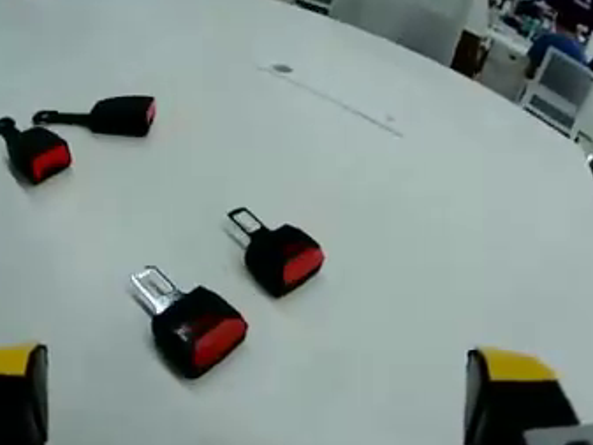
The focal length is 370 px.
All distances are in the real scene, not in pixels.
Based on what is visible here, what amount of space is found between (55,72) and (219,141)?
0.312 meters

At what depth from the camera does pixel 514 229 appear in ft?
1.407

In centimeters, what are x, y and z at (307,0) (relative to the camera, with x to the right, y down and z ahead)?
(14.5, -181.7, 269.3)

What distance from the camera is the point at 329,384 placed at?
23.2 centimetres

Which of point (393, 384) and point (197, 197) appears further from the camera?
point (197, 197)

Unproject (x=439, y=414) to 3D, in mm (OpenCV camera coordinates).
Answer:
(107, 139, 230)

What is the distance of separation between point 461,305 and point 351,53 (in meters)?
0.678

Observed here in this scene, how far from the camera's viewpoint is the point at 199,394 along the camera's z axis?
204 mm

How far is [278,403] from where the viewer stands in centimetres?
21.4

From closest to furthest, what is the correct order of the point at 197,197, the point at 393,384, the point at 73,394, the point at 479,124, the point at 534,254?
the point at 73,394 → the point at 393,384 → the point at 197,197 → the point at 534,254 → the point at 479,124

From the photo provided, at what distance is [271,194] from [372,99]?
0.349 m

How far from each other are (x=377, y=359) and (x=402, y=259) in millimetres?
111

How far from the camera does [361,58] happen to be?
2.603ft

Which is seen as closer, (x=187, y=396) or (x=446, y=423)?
(x=187, y=396)

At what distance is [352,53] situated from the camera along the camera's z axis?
80.7cm

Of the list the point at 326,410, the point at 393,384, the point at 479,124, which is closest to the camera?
the point at 326,410

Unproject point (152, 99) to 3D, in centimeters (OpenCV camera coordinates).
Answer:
(-16.3, -14.1, 38.6)

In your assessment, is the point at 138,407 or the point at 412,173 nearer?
the point at 138,407

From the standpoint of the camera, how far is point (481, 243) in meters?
0.389

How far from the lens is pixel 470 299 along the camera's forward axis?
321 mm

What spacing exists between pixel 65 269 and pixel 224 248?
4.97 inches

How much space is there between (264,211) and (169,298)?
0.125 m

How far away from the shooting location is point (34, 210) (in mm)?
263
